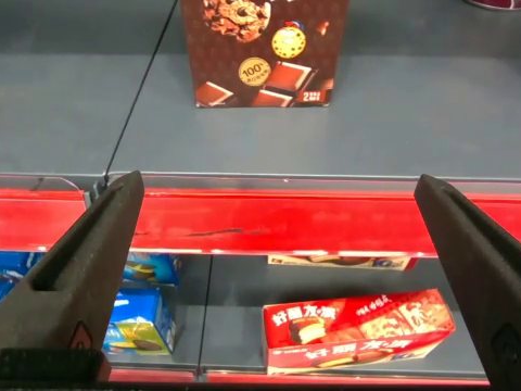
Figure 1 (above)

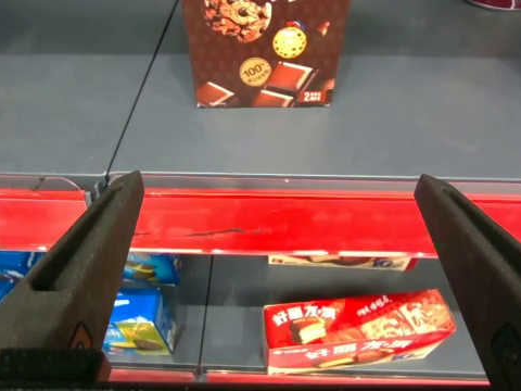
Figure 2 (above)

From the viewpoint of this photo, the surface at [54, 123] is 12.0 in away.
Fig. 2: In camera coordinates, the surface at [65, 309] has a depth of 2.8 in.
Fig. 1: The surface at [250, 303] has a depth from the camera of 23.3 in.
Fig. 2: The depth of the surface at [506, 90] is 12.7 in.
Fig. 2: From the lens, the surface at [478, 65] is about 13.8 in away.
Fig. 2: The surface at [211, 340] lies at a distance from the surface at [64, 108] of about 15.9 in.
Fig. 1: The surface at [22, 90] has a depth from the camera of 13.2 in.
